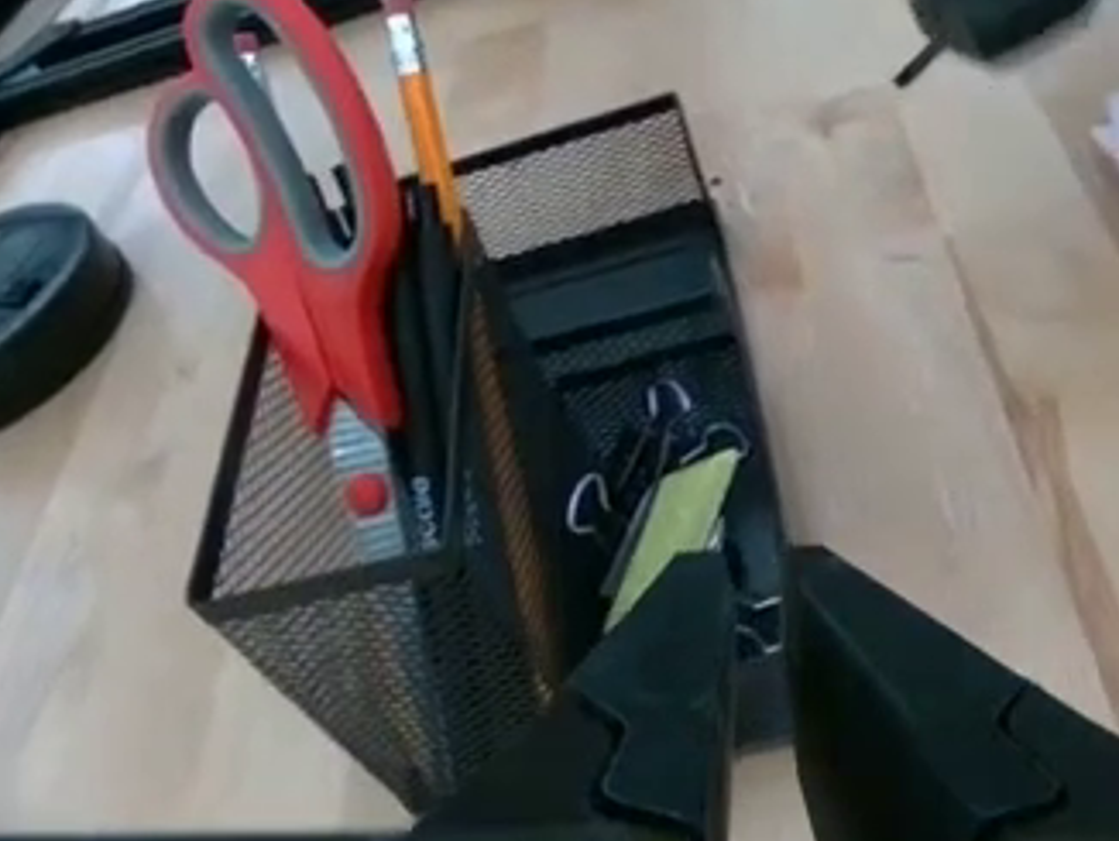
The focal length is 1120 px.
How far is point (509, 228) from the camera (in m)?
0.390
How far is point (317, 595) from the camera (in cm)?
20.1
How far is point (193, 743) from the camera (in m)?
0.305
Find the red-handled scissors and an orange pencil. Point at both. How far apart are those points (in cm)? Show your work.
Red-handled scissors: at (314, 276), depth ≈ 23.3 cm
Orange pencil: at (406, 36), depth ≈ 25.4 cm
Difference across the image ≈ 5.9 cm
Depth difference = 25.4 - 23.3 = 2.1 cm
Total distance = √(difference across the image² + depth difference²) = √(5.9² + 2.1²) = 6.3 cm
